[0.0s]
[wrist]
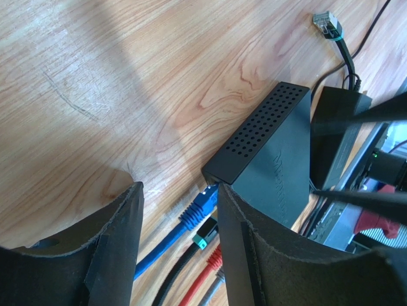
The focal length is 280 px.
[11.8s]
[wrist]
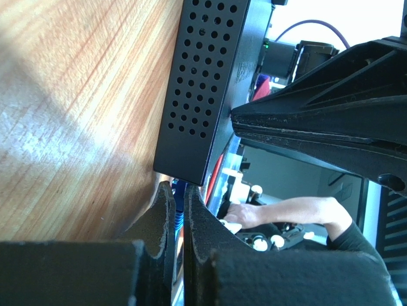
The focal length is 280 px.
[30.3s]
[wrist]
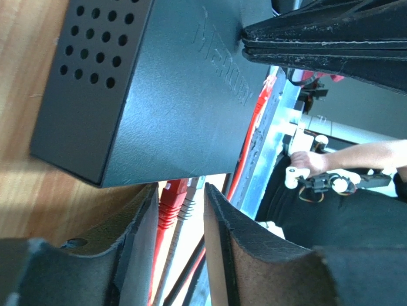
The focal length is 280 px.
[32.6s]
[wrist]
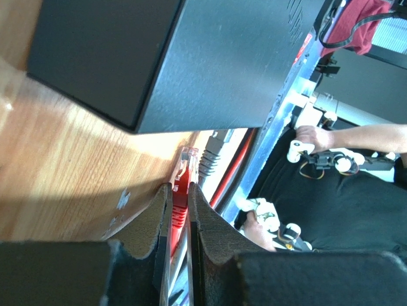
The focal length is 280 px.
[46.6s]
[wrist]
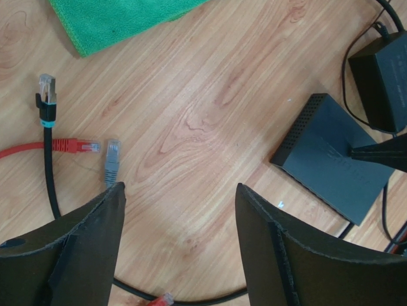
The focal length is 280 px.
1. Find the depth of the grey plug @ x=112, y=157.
27.1 centimetres.
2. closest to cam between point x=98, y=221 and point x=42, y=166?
Closer: point x=98, y=221
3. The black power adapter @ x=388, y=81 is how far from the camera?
It's about 34.7 centimetres away.
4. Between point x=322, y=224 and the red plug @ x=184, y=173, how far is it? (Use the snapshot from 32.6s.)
87.4 centimetres or so.
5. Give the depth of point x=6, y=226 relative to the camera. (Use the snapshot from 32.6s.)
It's 6.0 centimetres away.
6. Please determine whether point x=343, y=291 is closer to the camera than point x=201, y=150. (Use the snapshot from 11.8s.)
yes
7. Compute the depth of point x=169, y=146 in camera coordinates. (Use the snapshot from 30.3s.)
9.3 centimetres.
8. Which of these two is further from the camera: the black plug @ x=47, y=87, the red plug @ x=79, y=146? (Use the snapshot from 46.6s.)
The red plug, by depth.
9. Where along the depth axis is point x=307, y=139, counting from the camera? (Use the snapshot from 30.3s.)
The camera is 111.8 centimetres from point x=307, y=139.
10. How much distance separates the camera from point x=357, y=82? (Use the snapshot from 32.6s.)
Estimated at 432.0 centimetres.
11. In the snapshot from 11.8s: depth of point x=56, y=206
Its depth is about 6.5 centimetres.
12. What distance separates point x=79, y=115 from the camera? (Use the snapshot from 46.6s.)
Close to 25.8 centimetres.
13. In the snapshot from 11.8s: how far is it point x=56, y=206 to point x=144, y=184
Around 6.3 centimetres, point to point.
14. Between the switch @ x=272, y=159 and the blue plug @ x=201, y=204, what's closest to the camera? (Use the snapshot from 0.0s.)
It's the blue plug.
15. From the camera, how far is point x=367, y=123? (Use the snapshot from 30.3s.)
Looks like 429.4 centimetres.
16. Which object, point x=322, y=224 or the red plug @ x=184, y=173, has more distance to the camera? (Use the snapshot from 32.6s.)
Point x=322, y=224 is the farther one.
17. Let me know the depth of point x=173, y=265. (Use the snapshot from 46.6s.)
About 32.2 centimetres from the camera.
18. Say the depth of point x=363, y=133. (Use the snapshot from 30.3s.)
The camera is 425.9 centimetres from point x=363, y=133.
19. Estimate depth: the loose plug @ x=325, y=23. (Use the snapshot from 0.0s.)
23.0 centimetres from the camera.
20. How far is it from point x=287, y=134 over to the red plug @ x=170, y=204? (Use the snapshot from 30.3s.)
My estimate is 80.4 centimetres.
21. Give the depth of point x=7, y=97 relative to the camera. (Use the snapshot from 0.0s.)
8.9 centimetres, roughly.
